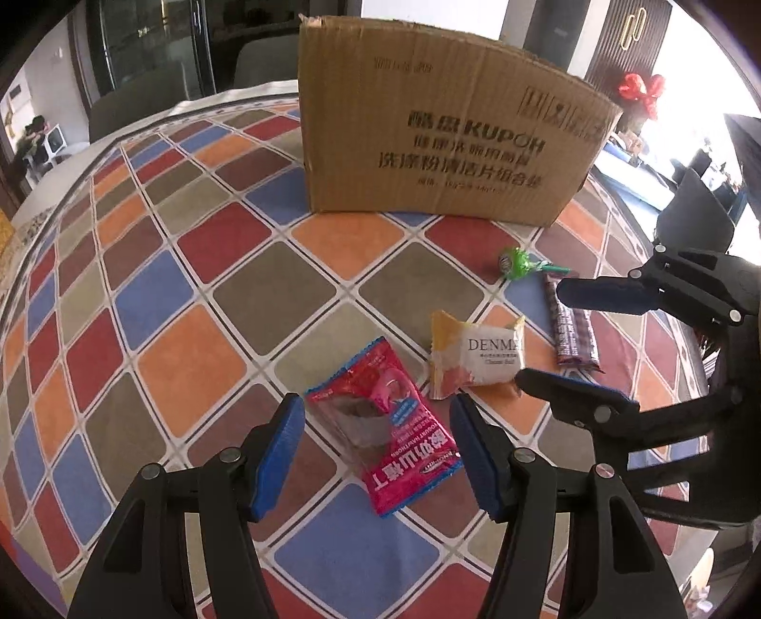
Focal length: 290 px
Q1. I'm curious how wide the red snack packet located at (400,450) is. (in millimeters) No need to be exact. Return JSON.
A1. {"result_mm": 48}

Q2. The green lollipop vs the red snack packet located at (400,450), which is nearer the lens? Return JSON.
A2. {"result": "red snack packet"}

